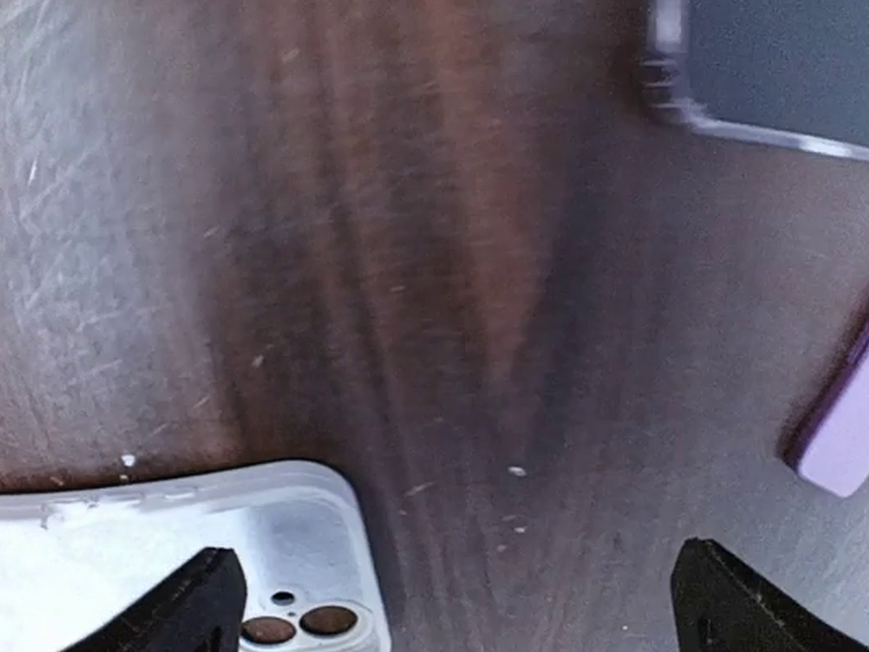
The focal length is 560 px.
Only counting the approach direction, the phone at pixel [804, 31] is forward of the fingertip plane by 5.1 cm.
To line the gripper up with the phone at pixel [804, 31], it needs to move 7.9 cm to the right.
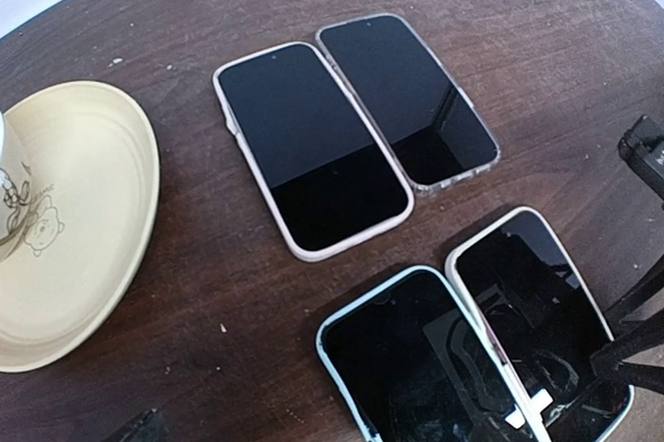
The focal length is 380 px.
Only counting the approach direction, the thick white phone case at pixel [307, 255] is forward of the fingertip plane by 11.4 cm.
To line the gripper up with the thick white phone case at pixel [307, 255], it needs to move 0.6 cm to the left.
